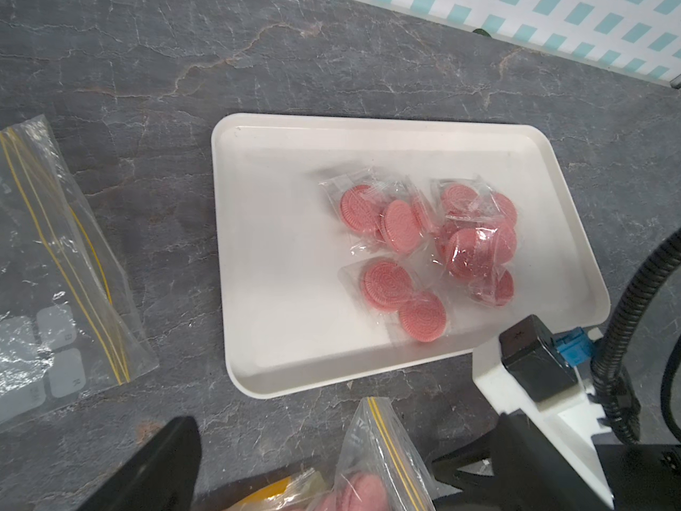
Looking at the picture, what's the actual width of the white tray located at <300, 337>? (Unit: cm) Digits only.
22.6
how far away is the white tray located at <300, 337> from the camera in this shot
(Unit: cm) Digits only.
29.1
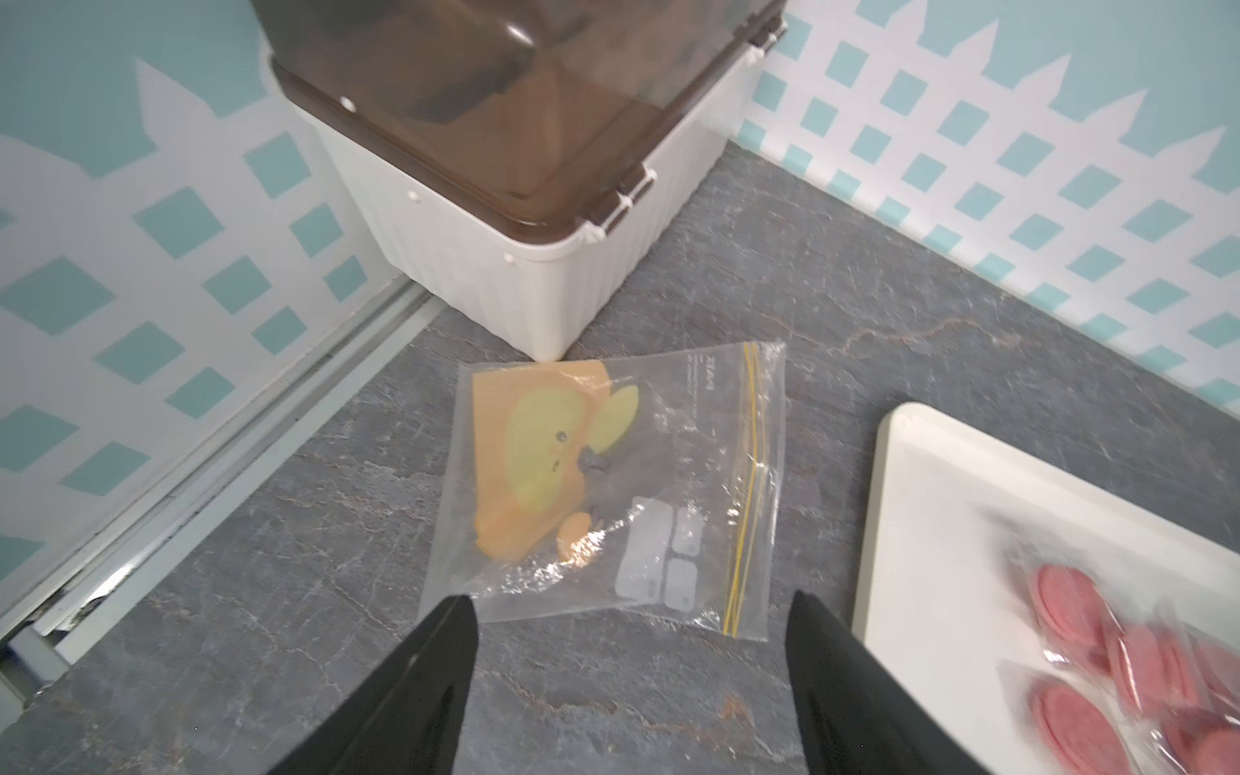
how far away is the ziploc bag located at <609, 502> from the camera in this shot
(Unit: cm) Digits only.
28.6
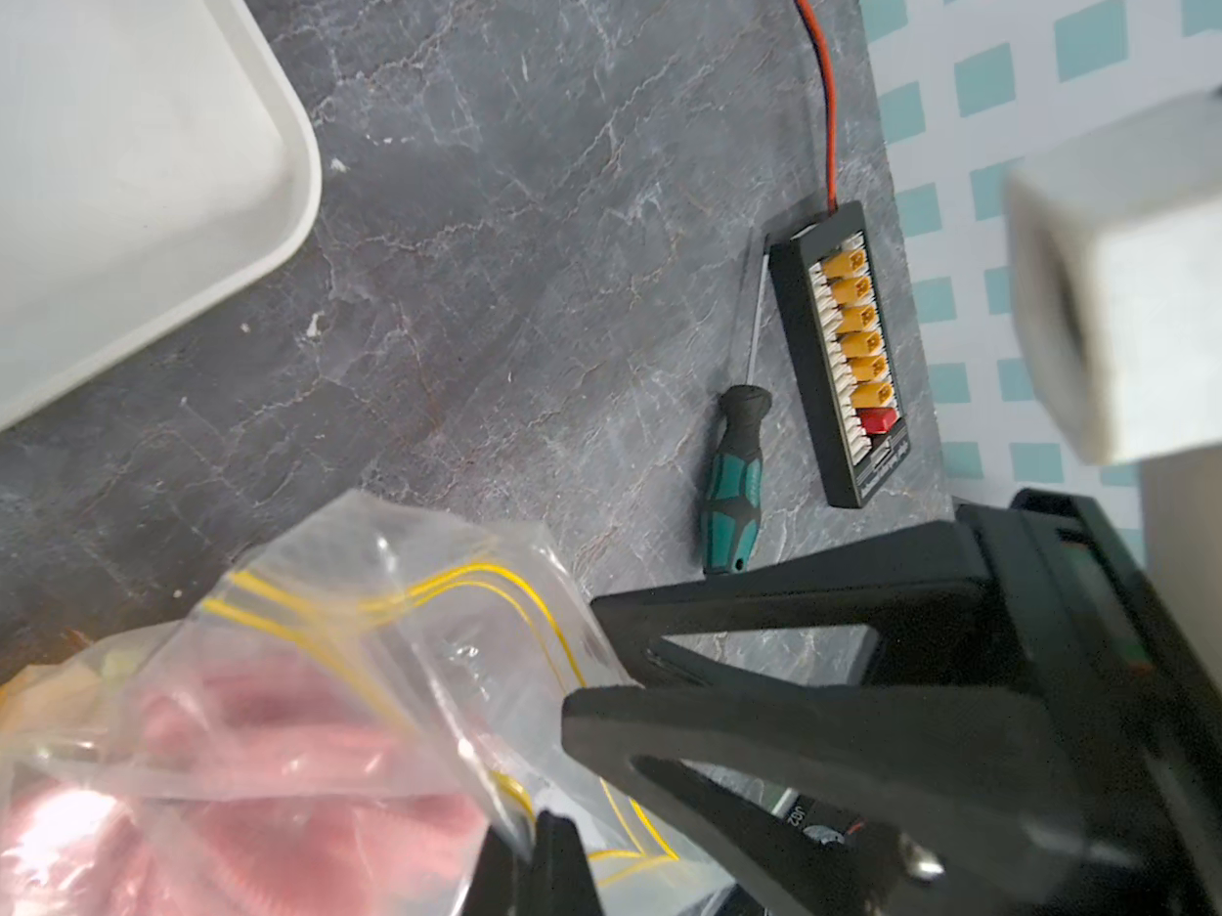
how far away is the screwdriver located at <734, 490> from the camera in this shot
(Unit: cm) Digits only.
29.2
